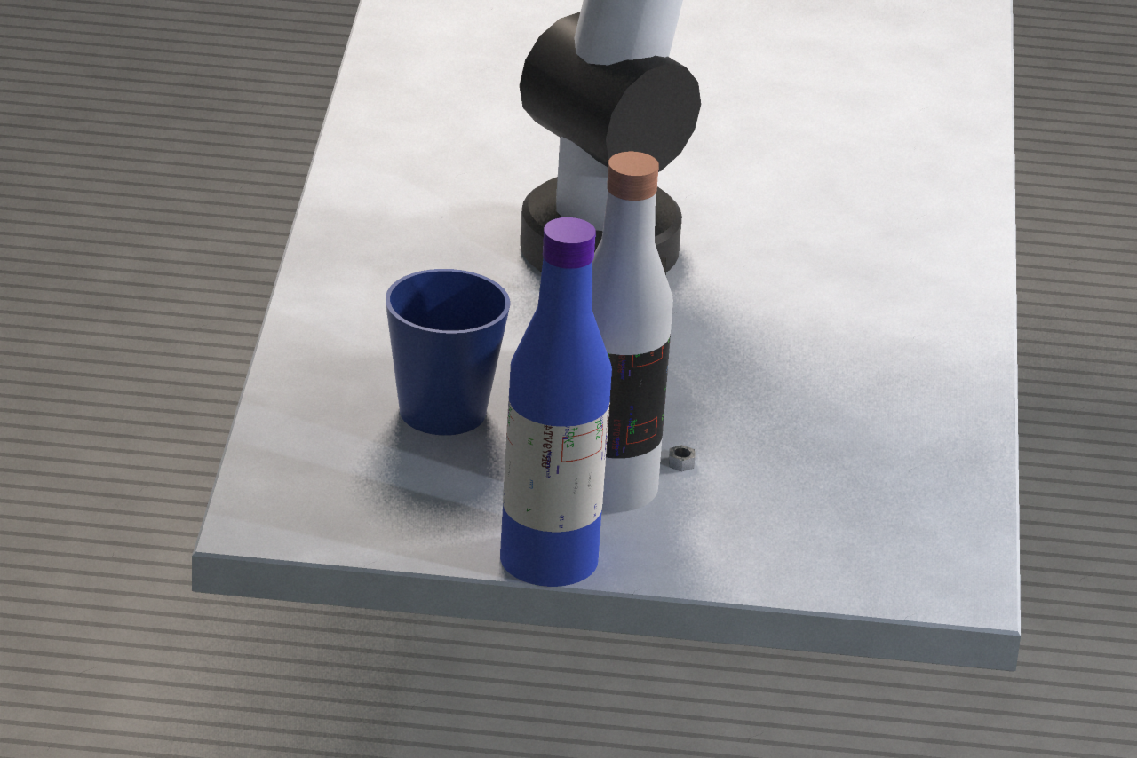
> What's the z-distance of the bottle at [632, 331] from the camera? A rough figure will do. Don't use digits.
eight feet
> What's the z-distance of the point at [538, 225] from the camera? A rough figure will do. Don't use digits.
nine feet
> What's the z-distance of the cup at [445, 347] from the camera? A rough figure will do. Don't use digits.
eight feet
> What's the z-distance of the nut at [681, 458] from the camera? A rough figure will do. Don't use digits.
eight feet
> What's the z-distance of the point at [639, 404] from the camera? A rough figure will do. Don't use digits.
eight feet
> What's the z-distance of the point at [527, 244] from the camera? A rough figure will do. Don't use digits.
nine feet
> What's the range from the camera to the point at [541, 427]? A rough figure will do. Don't use digits.
eight feet
> camera to the point at [349, 304] distance pls
A rough figure will do. Don't use digits.
nine feet
